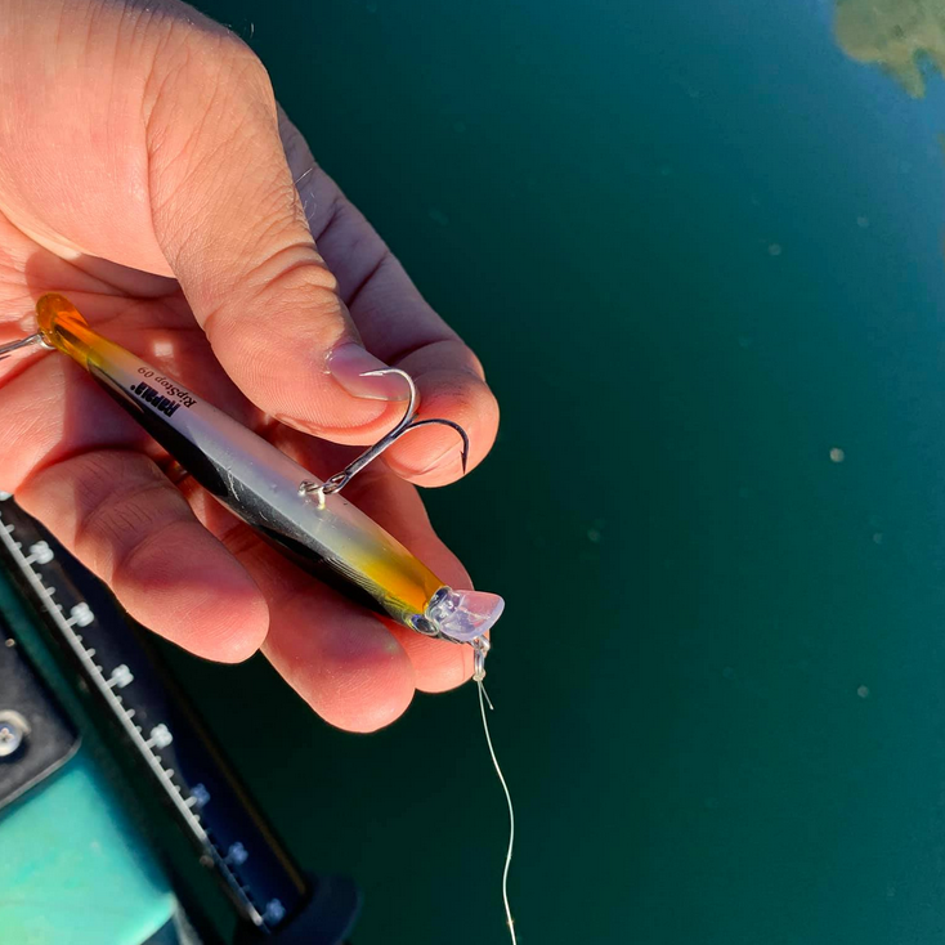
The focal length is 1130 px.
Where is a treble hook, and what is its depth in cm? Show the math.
Location: (384, 440)
Edge pixels: (303, 495), (442, 417)
Span in the image = √((442 - 303)² + (495 - 417)²) = 159 px
Physical span ≈ 2.7 cm
Distance from the camera = focal length · physical span / span in the image = 1130 · 2.7 / 159 = 19.2 cm
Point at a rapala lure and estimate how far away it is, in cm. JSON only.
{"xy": [265, 482], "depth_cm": 19.8}
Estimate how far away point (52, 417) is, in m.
0.227
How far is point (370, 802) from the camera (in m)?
0.265
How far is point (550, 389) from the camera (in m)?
0.293
